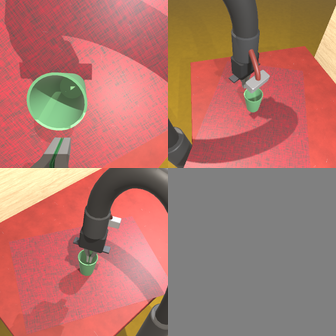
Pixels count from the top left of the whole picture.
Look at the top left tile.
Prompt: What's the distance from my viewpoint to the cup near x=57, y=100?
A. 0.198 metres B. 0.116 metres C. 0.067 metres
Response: A. 0.198 metres

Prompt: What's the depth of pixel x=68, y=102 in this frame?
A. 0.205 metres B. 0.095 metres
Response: A. 0.205 metres

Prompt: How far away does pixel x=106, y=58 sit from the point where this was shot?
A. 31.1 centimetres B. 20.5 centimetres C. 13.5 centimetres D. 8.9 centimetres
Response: B. 20.5 centimetres

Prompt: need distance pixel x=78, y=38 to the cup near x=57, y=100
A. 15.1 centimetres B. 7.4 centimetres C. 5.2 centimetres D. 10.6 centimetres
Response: D. 10.6 centimetres

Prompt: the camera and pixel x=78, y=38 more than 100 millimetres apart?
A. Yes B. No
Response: A. Yes

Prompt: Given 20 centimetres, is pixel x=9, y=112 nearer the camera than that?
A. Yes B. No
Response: B. No

